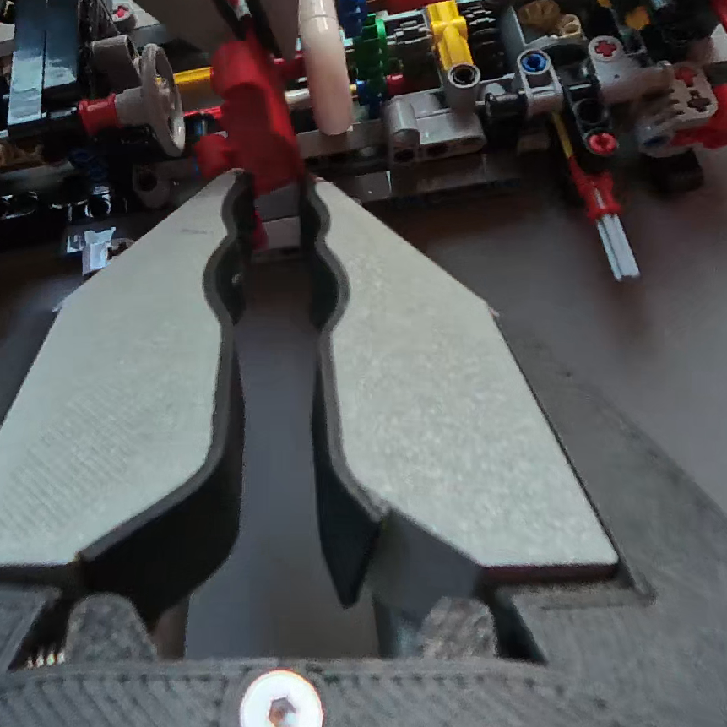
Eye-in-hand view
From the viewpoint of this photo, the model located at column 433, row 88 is 16.8cm away.
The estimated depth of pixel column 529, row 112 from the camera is 15.5cm.
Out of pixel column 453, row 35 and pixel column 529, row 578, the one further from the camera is pixel column 453, row 35.
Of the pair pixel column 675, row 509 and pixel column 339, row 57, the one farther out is pixel column 339, row 57.
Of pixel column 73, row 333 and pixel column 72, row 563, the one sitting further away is pixel column 73, row 333.
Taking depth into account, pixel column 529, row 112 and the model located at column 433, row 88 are 2.7cm apart.
